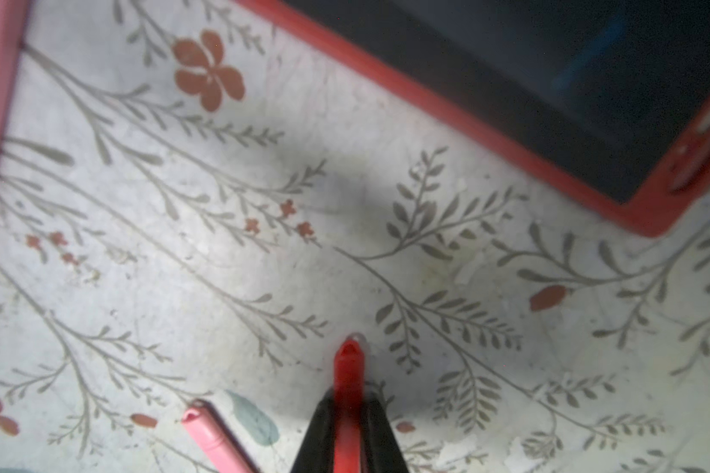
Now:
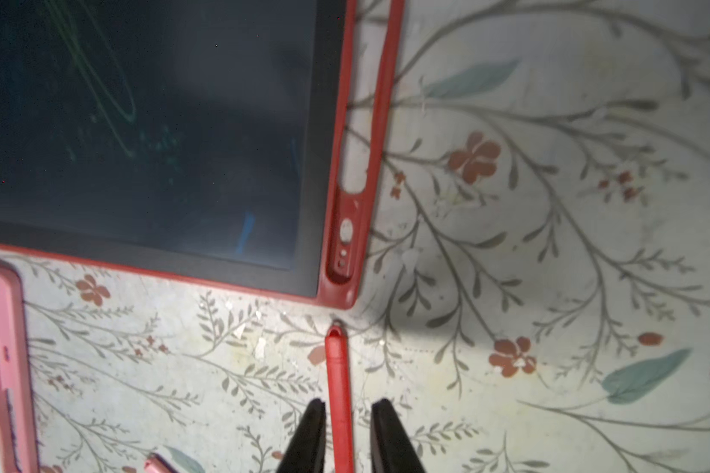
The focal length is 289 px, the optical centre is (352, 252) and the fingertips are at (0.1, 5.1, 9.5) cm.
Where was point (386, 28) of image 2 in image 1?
out of view
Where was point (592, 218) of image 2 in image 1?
out of view
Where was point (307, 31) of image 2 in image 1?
out of view
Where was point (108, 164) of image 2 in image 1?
out of view
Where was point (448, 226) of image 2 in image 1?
out of view
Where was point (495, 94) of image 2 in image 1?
out of view
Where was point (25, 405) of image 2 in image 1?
out of view
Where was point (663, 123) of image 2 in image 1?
out of view
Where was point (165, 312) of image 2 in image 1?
[343, 163]
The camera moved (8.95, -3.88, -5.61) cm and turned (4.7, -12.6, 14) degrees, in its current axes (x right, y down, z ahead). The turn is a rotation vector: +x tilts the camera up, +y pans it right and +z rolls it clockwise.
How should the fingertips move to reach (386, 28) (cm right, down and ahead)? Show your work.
Match in image 1: out of view, so can't triangulate
Depth ≈ 8.8 cm
Right of the camera ≈ 1.0 cm
Down from the camera ≈ -6.4 cm
From the fingertips = (right, down, depth) - fingertips = (1.0, -6.4, 8.8) - (0.1, 5.1, 9.5) = (0.9, -11.5, -0.7) cm
Would closing now pinch that exact spot? no
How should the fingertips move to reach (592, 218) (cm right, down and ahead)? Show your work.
Match in image 1: out of view, so can't triangulate
Depth ≈ 9.9 cm
Right of the camera = (x - centre x) * depth / focal length = (592 - 352) * 9.9 / 289 = 8.2 cm
Down from the camera = (y - centre y) * depth / focal length = (218 - 252) * 9.9 / 289 = -1.2 cm
From the fingertips = (right, down, depth) - fingertips = (8.2, -1.2, 9.9) - (0.1, 5.1, 9.5) = (8.1, -6.3, 0.4) cm
Would closing now pinch that exact spot? no
